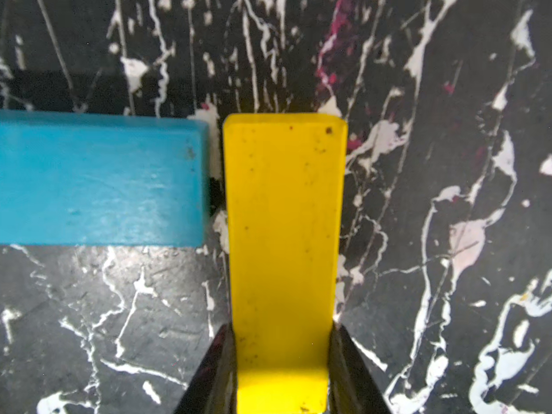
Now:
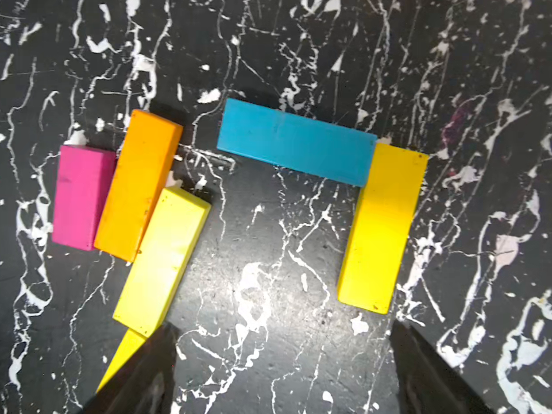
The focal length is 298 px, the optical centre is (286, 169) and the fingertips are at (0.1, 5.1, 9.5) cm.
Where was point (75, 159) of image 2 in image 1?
out of view
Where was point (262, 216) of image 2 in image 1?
[23, 325]
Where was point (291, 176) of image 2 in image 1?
[39, 247]
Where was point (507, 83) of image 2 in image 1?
out of view
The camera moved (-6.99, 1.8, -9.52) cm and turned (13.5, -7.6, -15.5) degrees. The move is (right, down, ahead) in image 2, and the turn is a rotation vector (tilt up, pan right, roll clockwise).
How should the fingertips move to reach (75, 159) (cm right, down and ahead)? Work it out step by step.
Match in image 1: out of view, so can't triangulate
Depth by eye ~ 18.7 cm
Right of the camera = (x - centre x) * depth / focal length = (75 - 286) * 18.7 / 298 = -13.2 cm
Down from the camera = (y - centre y) * depth / focal length = (159 - 169) * 18.7 / 298 = -0.6 cm
Offset = (right, down, depth) - fingertips = (-13.2, -0.6, 18.7) - (0.1, 5.1, 9.5) = (-13.3, -5.7, 9.2) cm
If I closed now, would that point be between the fingertips? no
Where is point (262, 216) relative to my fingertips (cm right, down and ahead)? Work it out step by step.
Match in image 1: (23, 325)
Lens distortion: small
Corrected for the turn = (23, 325) rotated by (-13.5, 7.6, 15.5) degrees = (19, 324)
Parallax in x = 19 - 262 = -243 px
Pixels from centre = 19 - 286 = -267 px
Depth = (focal length * move right - pixels from centre * move ahead) / parallax = (298 * (-6.99) - (-267) * (-9.52)) / (-243) = (-2083.02 - 2541.84) / (-243) = -4624.86 / (-243) = 19.0 cm
Right of the camera ~ -1.5 cm
Down from the camera ~ 2.8 cm
Offset = (right, down, depth) - fingertips = (-1.5, 2.8, 19.0) - (0.1, 5.1, 9.5) = (-1.6, -2.3, 9.5) cm
If I closed now, would that point be between the fingertips? no
